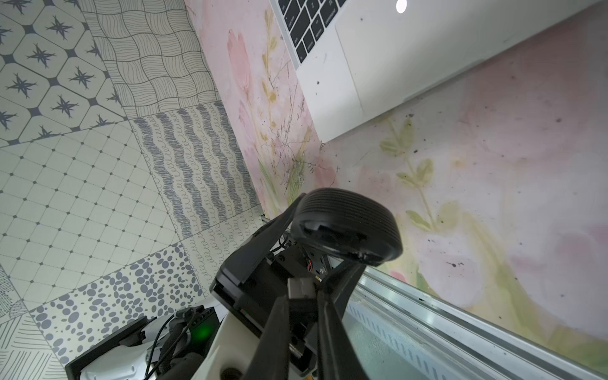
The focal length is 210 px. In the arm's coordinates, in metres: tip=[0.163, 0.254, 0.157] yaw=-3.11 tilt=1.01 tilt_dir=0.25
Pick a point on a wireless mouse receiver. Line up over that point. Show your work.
Wireless mouse receiver: at (300, 287)
Where the gripper would land: (470, 190)
Error right in the picture ≈ -0.005 m
Error up in the picture ≈ 0.006 m, ignoring height (the point only appears below the landing spot because of the viewpoint)
Picture right, in the arm's axes = (cos(yaw), sin(yaw)) = (cos(-3.11), sin(-3.11)) = (-1.000, -0.032)
Picture up, in the arm's axes = (-sin(yaw), cos(yaw)) = (0.032, -1.000)
Move = error right * picture right + error up * picture up = -0.005 * (-1.000, -0.032) + 0.006 * (0.032, -1.000) = (0.005, -0.006) m
Goal = tip + move = (0.163, 0.254) + (0.005, -0.006) = (0.168, 0.248) m
Length of the move = sqrt(0.005^2 + (-0.006)^2) = 0.008 m
Lined up before the move (within 0.02 m)? 0.008 < 0.02, so yes
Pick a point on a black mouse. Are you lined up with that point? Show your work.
Black mouse: at (345, 224)
Where the gripper would land: (470, 190)
Error right in the picture ≈ -0.010 m
Error up in the picture ≈ 0.024 m, ignoring height (the point only appears below the landing spot because of the viewpoint)
Picture right, in the arm's axes = (cos(yaw), sin(yaw)) = (cos(-3.11), sin(-3.11)) = (-1.000, -0.032)
Picture up, in the arm's axes = (-sin(yaw), cos(yaw)) = (0.032, -1.000)
Move = error right * picture right + error up * picture up = -0.010 * (-1.000, -0.032) + 0.024 * (0.032, -1.000) = (0.011, -0.024) m
Goal = tip + move = (0.163, 0.254) + (0.011, -0.024) = (0.174, 0.230) m
Length of the move = sqrt(0.011^2 + (-0.024)^2) = 0.026 m
Lined up (within 0.02 m)? 0.026 >= 0.02, so no
